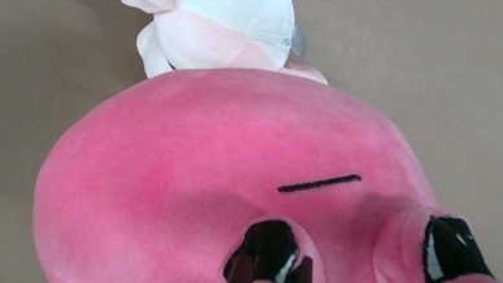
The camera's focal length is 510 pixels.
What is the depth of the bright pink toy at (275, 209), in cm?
19.1
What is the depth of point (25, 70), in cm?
44.0
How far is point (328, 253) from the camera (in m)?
0.19
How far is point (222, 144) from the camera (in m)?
0.20
